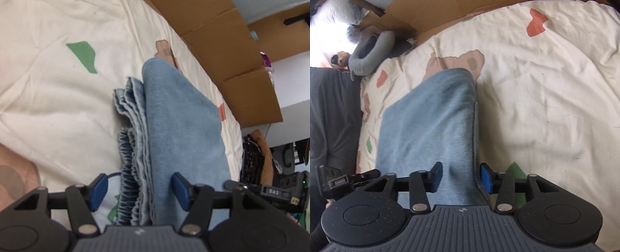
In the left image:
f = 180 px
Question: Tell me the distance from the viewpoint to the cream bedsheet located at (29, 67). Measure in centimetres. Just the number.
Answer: 11.9

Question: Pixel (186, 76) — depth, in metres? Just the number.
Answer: 0.361

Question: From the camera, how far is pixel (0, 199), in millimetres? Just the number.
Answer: 81

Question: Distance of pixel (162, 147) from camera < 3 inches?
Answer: No

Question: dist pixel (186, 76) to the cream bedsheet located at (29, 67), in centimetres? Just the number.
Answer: 30.3

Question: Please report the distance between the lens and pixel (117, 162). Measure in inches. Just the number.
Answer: 6.8

